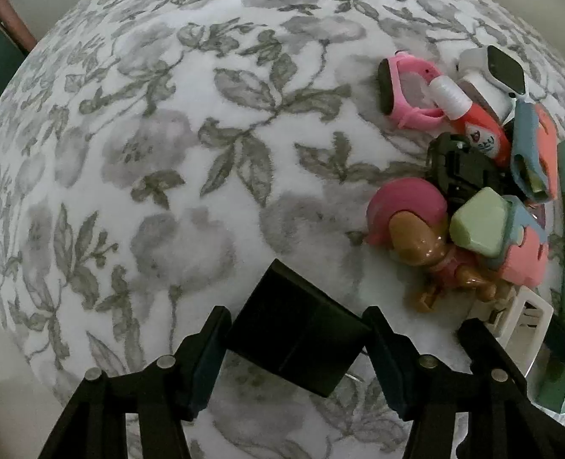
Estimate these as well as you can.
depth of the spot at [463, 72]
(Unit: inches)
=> 5 inches
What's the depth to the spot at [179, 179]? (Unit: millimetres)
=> 138 millimetres
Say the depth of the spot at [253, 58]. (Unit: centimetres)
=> 15 centimetres
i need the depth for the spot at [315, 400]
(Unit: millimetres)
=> 110 millimetres
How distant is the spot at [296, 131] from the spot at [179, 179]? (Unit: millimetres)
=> 71 millimetres
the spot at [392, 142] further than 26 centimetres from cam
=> No
